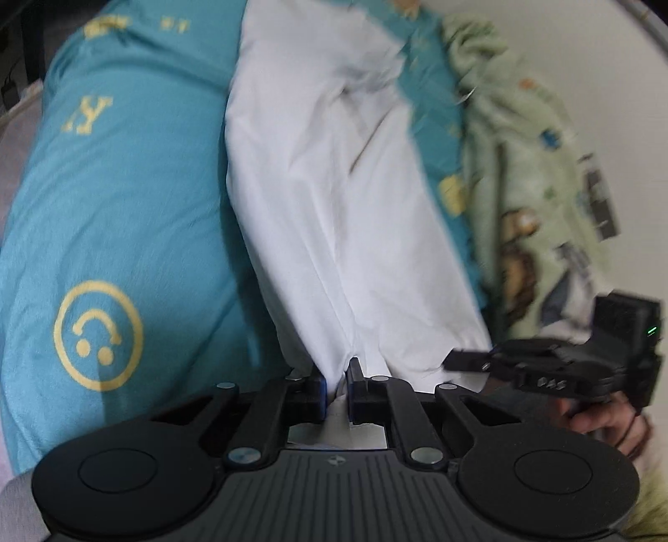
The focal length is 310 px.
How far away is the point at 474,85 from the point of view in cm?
59.4

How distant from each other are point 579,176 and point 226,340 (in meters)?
0.73

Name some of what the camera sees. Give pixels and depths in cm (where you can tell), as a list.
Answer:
- bed (125, 187): 20.2 cm
- pale green blanket (513, 175): 45.3 cm
- white garment (334, 200)
- plain light wall (597, 84)

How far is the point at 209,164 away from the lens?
0.810ft

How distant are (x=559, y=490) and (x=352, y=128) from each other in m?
0.37

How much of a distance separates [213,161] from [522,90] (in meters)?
0.69

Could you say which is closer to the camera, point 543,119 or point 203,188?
point 203,188

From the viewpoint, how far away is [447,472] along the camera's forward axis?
56mm

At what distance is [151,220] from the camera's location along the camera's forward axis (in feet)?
0.70

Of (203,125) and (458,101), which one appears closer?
(203,125)

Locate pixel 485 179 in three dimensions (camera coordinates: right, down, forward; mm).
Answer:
(271, -202, 497)

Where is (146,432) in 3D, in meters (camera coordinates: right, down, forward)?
(-0.049, 0.036, 0.063)

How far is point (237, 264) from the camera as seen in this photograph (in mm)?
245

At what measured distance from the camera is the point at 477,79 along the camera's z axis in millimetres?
596

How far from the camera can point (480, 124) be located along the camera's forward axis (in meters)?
0.56

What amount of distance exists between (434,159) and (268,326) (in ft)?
1.43

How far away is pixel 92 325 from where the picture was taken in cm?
17.6
